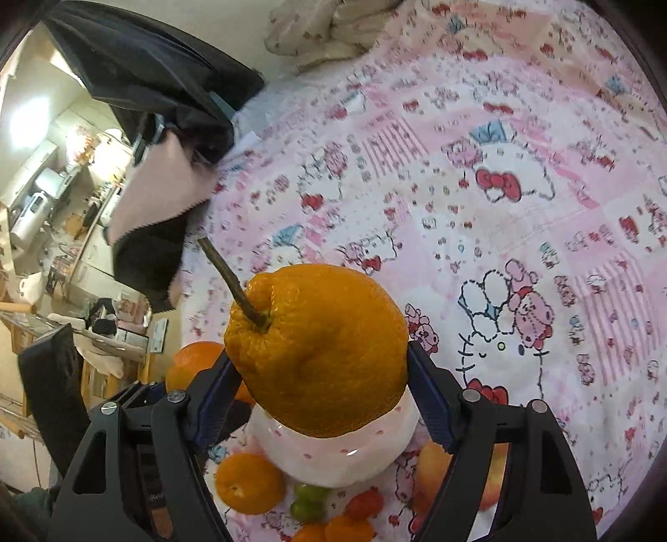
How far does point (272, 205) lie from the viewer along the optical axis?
0.443 metres

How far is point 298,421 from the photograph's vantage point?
0.283ft

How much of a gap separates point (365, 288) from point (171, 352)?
5.682ft

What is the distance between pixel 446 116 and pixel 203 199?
50.6 centimetres

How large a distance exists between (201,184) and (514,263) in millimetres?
607

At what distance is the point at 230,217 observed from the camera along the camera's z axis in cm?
49.4

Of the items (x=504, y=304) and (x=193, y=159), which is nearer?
(x=504, y=304)

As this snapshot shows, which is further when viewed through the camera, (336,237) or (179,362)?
(336,237)

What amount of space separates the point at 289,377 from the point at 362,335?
0.093 feet

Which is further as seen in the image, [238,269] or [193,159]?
[193,159]

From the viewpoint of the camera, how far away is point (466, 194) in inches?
9.46

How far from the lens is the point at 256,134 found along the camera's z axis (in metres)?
0.687

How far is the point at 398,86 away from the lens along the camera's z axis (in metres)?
0.375

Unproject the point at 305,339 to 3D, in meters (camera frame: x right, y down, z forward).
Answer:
(-0.006, 0.019, 0.078)

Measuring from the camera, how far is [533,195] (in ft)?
0.613

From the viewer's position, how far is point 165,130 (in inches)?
20.97

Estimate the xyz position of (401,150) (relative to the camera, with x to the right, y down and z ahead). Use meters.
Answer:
(0.111, -0.179, 0.320)

